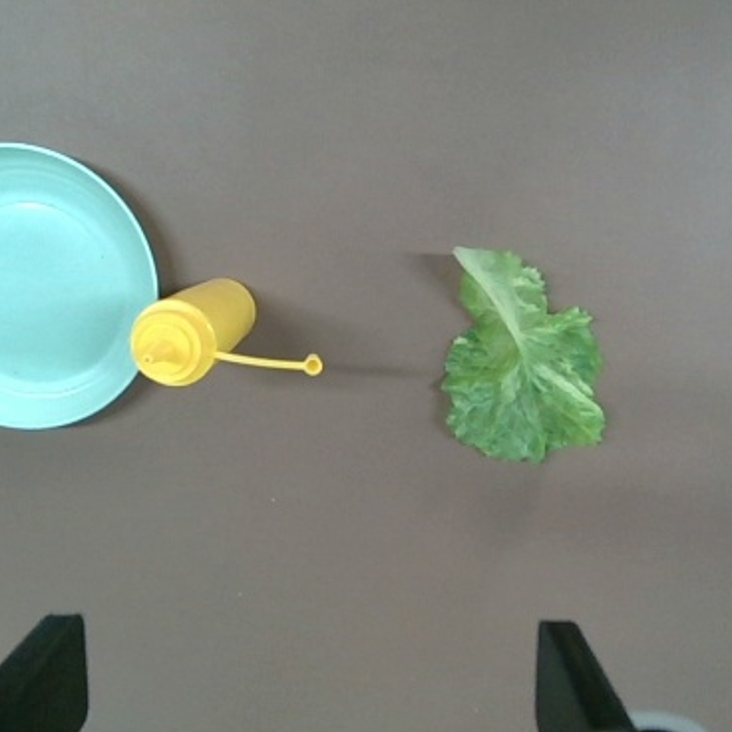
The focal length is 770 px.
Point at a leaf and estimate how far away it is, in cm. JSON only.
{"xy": [520, 374], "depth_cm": 53.9}
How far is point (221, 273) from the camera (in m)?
0.549
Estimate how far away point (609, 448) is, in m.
0.567
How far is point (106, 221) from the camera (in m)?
0.531
